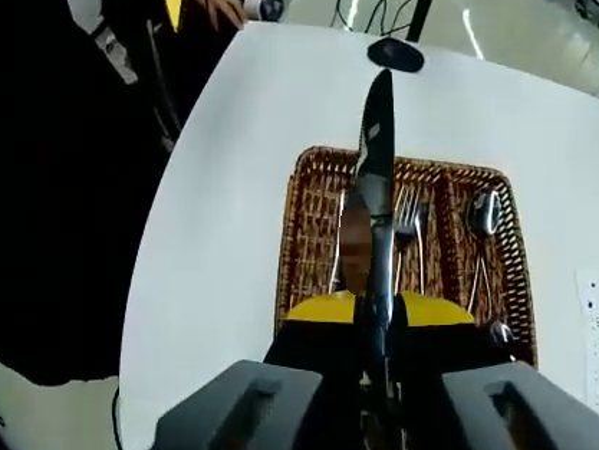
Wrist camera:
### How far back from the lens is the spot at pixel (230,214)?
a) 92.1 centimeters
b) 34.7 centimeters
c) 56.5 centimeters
b

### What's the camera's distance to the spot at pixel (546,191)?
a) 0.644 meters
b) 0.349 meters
b

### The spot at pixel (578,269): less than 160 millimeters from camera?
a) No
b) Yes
a

